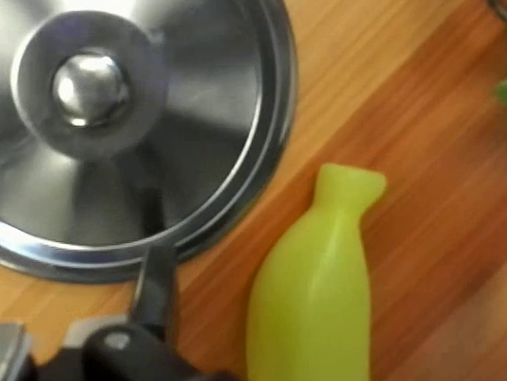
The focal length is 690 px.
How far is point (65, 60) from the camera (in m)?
0.163
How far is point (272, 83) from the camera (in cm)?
17.0
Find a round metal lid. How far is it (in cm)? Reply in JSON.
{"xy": [196, 33], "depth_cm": 16.5}
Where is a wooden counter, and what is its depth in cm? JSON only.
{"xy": [425, 98], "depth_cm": 17.8}
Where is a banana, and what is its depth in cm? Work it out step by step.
Position in the image: (310, 306)
Edge pixels: (250, 293), (370, 299)
Apparent size = √((370 − 250)² + (299 − 293)²) = 120 px
Real size ≈ 3.0 cm
Depth = focal length × real size / apparent size = 690 × 3.0 / 120 = 17.2 cm
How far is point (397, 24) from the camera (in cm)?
17.3
